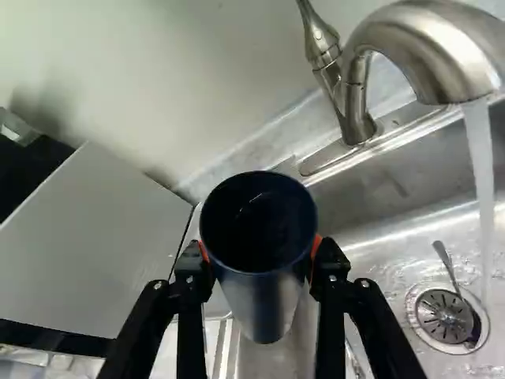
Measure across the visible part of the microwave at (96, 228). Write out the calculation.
Actual span ≈ 41.2 cm
Edge pixels: (96, 144), (96, 356)
Span in the image = 356 - 144 = 212 px
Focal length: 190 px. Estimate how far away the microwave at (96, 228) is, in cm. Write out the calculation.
Depth = focal length · actual span / span in the image = 190 · 41.2 / 212 = 36.9 cm
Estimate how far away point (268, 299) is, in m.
0.110
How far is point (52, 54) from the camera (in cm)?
35.2
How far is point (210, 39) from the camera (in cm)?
33.6
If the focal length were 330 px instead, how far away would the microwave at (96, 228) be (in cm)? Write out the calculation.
Depth = focal length · actual span / span in the image = 330 · 41.2 / 212 = 64.1 cm
